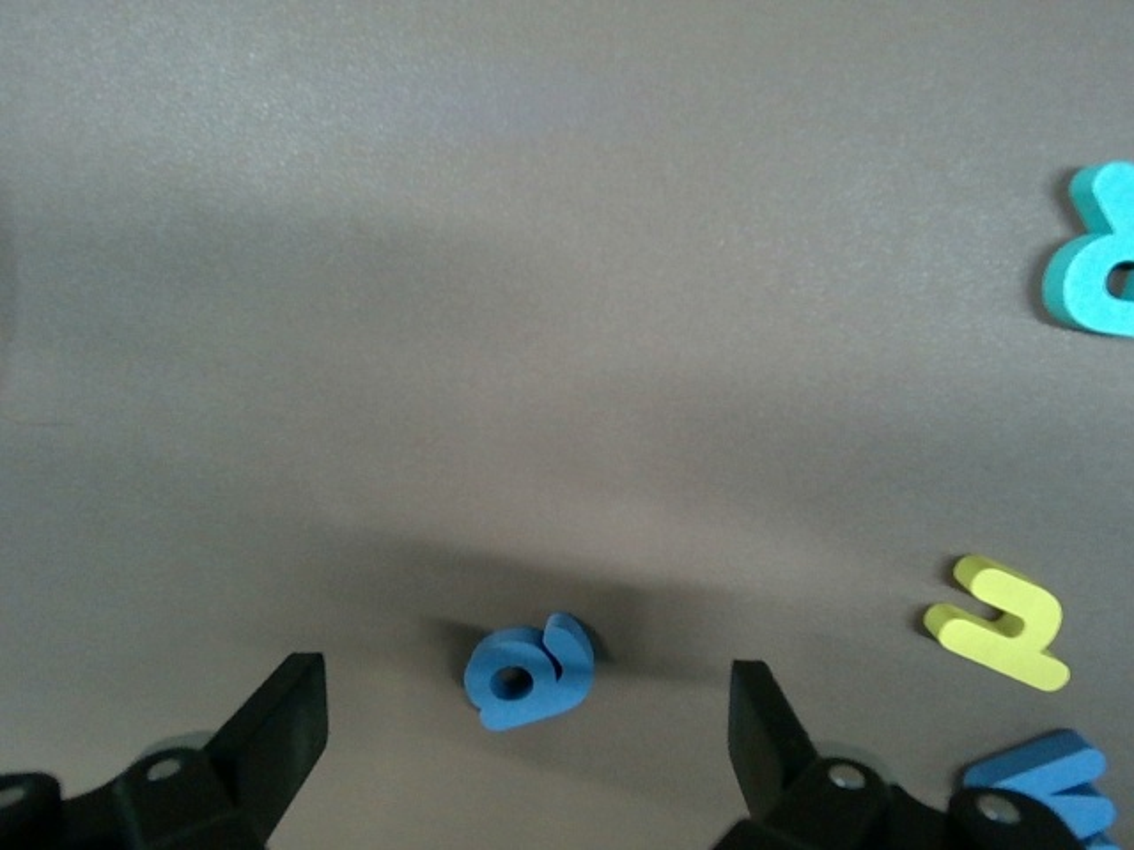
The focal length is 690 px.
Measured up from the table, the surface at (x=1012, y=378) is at 0.0 cm.
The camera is 16.0 cm above the table.
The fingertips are 1.5 cm off the table.
